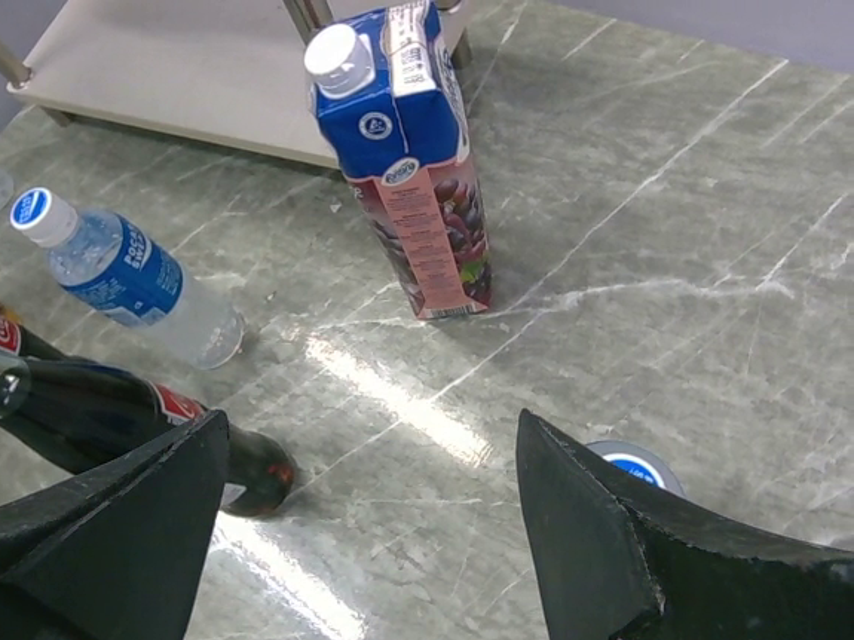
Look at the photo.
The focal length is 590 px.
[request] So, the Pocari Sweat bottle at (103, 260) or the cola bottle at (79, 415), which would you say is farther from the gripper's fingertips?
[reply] the Pocari Sweat bottle
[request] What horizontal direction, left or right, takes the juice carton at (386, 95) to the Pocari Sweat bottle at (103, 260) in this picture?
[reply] left
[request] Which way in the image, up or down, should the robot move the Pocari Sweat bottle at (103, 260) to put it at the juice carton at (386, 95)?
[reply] up
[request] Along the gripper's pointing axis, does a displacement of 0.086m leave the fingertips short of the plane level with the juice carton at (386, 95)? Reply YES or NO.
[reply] YES
